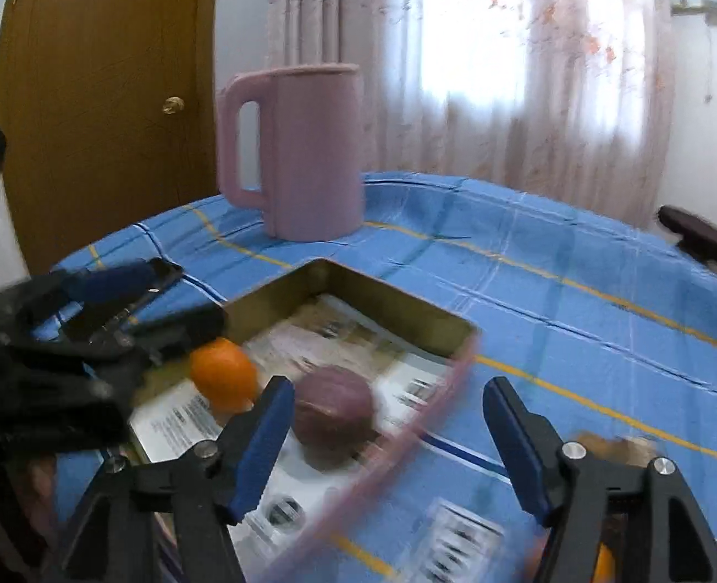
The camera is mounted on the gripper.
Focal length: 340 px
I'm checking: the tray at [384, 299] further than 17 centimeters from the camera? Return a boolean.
true
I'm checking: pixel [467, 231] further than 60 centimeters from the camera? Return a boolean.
false
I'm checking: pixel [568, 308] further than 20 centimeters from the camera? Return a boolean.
true
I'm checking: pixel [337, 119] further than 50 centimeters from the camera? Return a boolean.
false
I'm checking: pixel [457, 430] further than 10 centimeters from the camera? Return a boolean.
true
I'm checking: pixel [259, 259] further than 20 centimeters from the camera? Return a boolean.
true
